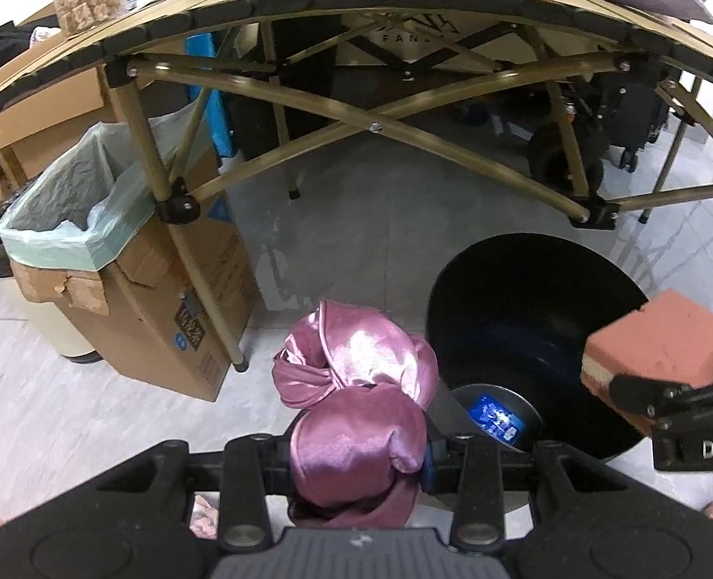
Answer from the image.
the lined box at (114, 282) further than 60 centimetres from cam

no

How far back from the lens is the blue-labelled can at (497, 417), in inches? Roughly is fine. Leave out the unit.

19

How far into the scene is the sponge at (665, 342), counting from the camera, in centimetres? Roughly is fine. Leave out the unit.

17

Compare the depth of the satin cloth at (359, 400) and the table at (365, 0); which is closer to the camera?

satin cloth

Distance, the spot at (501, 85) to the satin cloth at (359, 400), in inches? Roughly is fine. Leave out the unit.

10

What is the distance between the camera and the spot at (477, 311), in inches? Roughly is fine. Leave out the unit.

16

